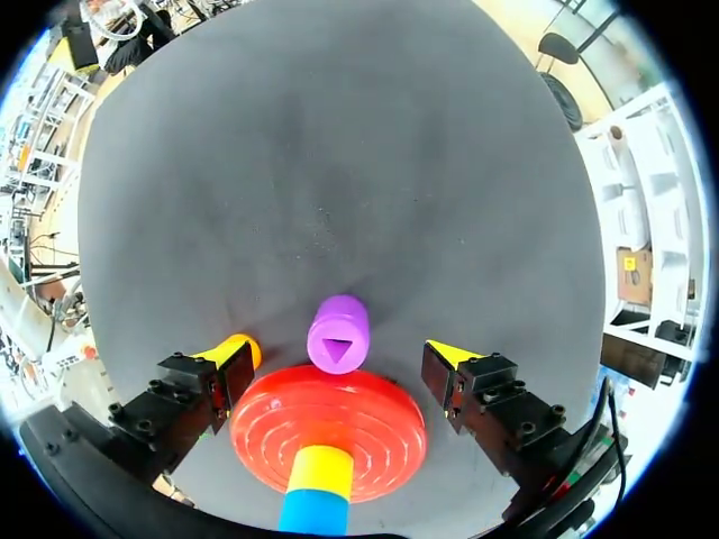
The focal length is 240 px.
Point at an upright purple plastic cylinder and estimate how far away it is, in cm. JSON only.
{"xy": [338, 332], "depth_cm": 10.8}
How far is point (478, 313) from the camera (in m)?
0.15
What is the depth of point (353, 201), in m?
0.16
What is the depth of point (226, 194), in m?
0.16
